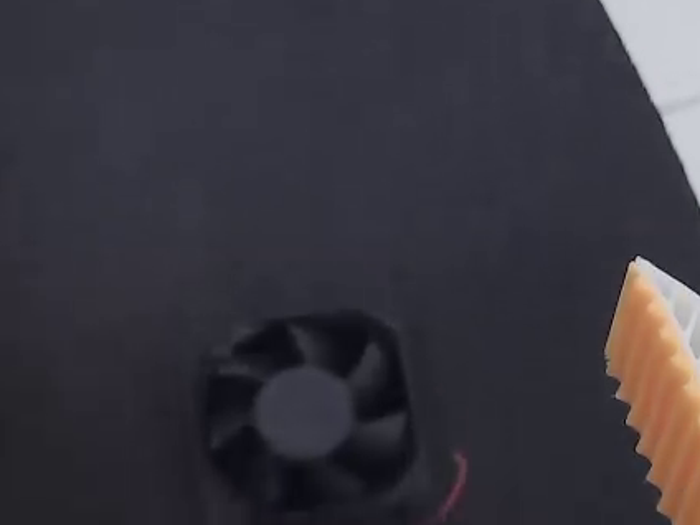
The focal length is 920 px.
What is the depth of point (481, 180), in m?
0.456
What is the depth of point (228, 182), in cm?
47.5
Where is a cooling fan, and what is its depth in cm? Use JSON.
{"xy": [307, 410], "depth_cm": 37.3}
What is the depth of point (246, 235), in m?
0.456
